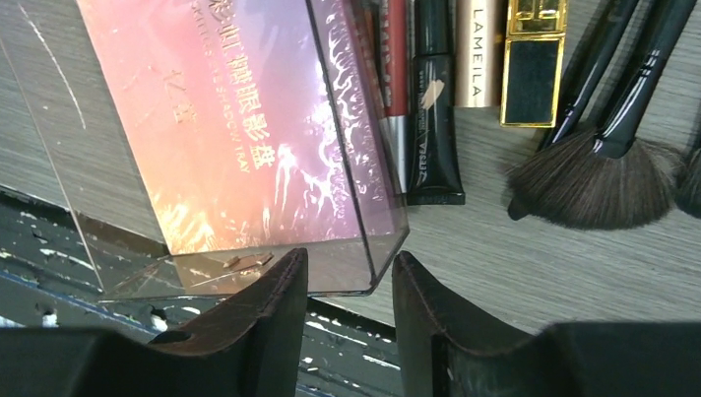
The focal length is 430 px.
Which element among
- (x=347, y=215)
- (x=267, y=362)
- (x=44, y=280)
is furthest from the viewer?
(x=44, y=280)

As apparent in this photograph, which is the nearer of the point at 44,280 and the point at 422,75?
the point at 422,75

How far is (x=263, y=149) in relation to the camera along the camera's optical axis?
0.221 m

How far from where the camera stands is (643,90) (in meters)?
0.175

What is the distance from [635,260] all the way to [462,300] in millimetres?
162

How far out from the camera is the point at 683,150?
18.9 cm

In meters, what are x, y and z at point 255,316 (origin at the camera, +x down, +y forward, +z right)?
(0.024, 0.086, -0.019)

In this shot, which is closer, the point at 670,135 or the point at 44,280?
the point at 670,135

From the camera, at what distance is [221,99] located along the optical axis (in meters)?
0.221

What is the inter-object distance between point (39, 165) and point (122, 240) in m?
0.078

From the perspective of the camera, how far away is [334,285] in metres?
0.194

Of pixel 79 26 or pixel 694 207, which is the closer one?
pixel 694 207

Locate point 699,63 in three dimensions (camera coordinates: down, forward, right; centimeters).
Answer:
(-5.7, 17.8, 14.8)

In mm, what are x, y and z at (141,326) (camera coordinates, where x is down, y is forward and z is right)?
(94, 311, -154)

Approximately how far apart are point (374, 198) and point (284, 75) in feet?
0.240

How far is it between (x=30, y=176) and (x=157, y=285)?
0.125 metres

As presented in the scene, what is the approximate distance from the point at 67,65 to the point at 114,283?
0.148 meters

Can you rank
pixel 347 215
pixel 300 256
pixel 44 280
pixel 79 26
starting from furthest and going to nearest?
pixel 44 280
pixel 79 26
pixel 347 215
pixel 300 256

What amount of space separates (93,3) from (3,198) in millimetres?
177

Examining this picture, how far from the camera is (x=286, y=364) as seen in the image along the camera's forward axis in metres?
0.102

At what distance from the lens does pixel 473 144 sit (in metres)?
0.214

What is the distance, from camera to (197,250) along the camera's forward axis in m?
0.260

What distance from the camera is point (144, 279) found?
287 mm
